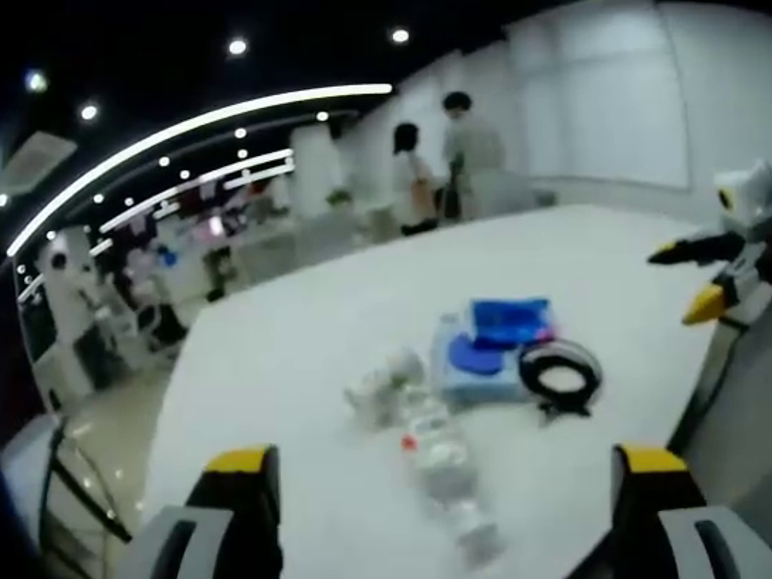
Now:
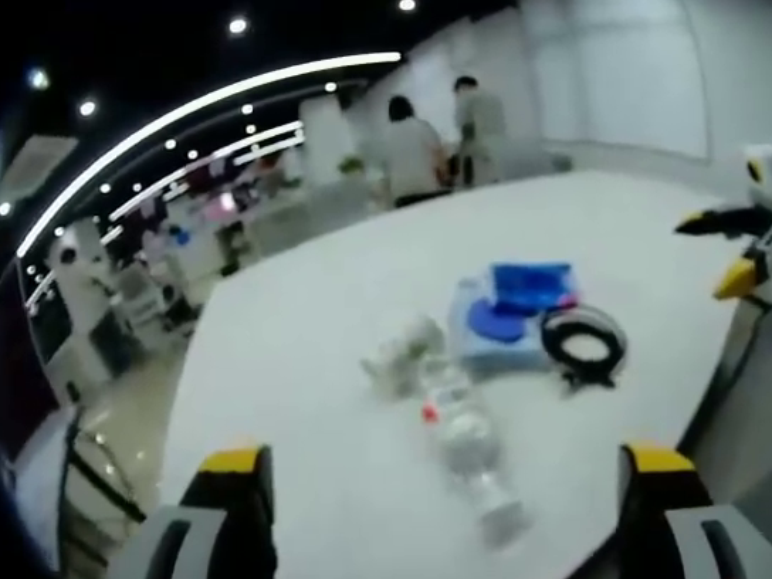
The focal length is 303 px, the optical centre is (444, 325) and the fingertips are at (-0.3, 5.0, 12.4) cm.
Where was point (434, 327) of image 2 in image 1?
[416, 359]
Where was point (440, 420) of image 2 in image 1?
[419, 448]
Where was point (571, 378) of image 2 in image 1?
[547, 408]
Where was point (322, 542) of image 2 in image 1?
[309, 562]
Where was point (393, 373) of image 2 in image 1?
[375, 404]
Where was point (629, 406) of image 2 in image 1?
[604, 433]
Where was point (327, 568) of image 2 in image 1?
out of view
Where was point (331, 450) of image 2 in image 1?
[314, 475]
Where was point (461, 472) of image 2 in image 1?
[440, 498]
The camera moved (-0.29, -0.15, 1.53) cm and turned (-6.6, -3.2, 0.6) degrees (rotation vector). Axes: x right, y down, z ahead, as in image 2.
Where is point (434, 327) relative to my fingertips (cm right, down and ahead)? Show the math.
In image 1: (416, 359)
Lens distortion: small
With the camera's turn undone = (416, 359) rotated by (6.6, 3.2, -0.6) degrees = (433, 324)
Disparity in y = 324 - 327 = -3 px, too small to triangulate
Depth by eye ≈ 34.3 cm
Right of the camera = (x - centre x) × depth / focal length = (434 - 444) × 34.3 / 303 = -1.1 cm
Down from the camera = (y - centre y) × depth / focal length = (327 - 325) × 34.3 / 303 = 0.2 cm
From the fingertips = (right, down, depth) - fingertips = (-1.1, 0.2, 34.3) - (-0.3, 5.0, 12.4) = (-0.8, -4.8, 21.9) cm
Between the fingers? no
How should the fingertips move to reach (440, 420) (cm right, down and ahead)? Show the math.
In image 1: (419, 448)
Lens distortion: too large to triangulate
Depth by eye ≈ 23.3 cm
Right of the camera ≈ -0.3 cm
Down from the camera ≈ 7.6 cm
From the fingertips = (right, down, depth) - fingertips = (-0.3, 7.6, 23.3) - (-0.3, 5.0, 12.4) = (0.0, 2.6, 10.9) cm
Between the fingers? no
